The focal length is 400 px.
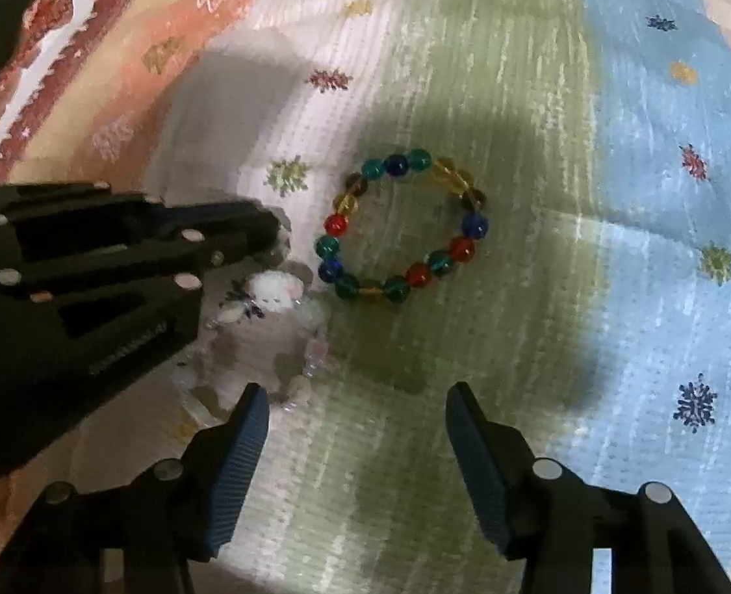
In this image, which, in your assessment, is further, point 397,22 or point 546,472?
point 397,22

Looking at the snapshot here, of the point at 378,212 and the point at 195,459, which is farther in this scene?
the point at 378,212

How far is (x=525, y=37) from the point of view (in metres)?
0.17

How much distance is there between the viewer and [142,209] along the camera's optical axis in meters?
0.13

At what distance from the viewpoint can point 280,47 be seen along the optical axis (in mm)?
191

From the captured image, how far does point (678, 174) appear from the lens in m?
0.14

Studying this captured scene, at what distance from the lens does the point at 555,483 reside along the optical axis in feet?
0.22

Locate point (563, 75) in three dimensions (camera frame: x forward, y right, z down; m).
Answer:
(0.158, 0.098, -0.110)

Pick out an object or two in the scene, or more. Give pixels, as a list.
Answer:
- colored bracelet (402, 227)

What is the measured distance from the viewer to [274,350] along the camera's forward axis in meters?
0.15

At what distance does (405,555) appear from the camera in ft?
0.40

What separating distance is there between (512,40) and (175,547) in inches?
9.40

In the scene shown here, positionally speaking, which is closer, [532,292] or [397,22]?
[532,292]

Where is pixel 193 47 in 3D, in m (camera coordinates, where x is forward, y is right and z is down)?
(0.206, -0.112, -0.164)

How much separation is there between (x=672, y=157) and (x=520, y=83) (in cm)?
8.3

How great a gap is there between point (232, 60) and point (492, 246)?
0.593 ft

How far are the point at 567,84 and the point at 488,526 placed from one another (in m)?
0.19

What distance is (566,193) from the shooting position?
14.4 cm
